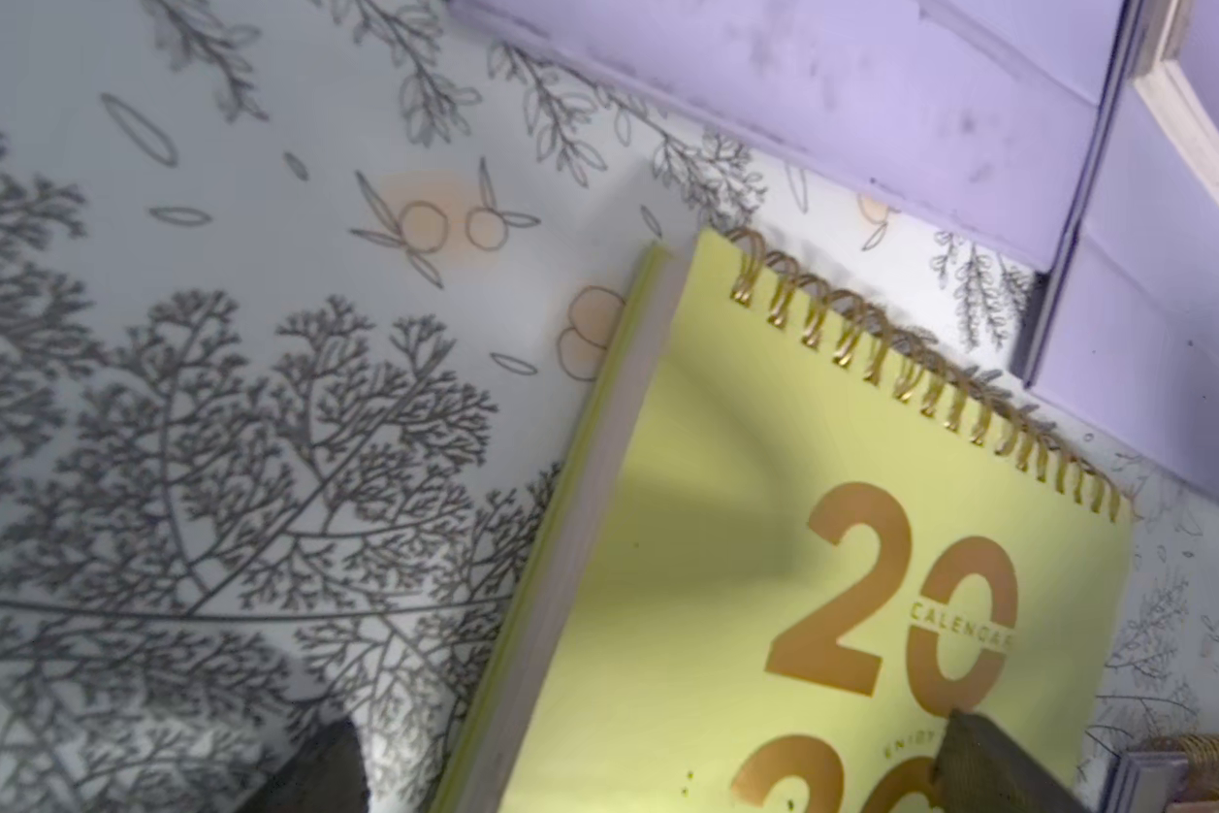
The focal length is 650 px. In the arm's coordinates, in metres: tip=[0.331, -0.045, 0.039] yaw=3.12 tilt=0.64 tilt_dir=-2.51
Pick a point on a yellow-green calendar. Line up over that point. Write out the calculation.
Yellow-green calendar: pixel (854, 558)
Going straight down, the gripper lands at: (614, 706)
Offset right in the picture ≈ 0.052 m
Offset up in the picture ≈ 0.014 m
Picture right, in the arm's axes = (cos(yaw), sin(yaw)) = (cos(3.12), sin(3.12)) = (-1.000, 0.022)
Picture up, in the arm's axes = (-sin(yaw), cos(yaw)) = (-0.022, -1.000)
Move = offset right * picture right + offset up * picture up = 0.052 * (-1.000, 0.022) + 0.014 * (-0.022, -1.000) = (-0.052, -0.013) m
Target = tip + move = (0.331, -0.045) + (-0.052, -0.013) = (0.279, -0.058) m
Distance to move = sqrt((-0.052)^2 + (-0.013)^2) = 0.054 m
Already lined up (within 0.02 m)? 0.054 >= 0.02, so no
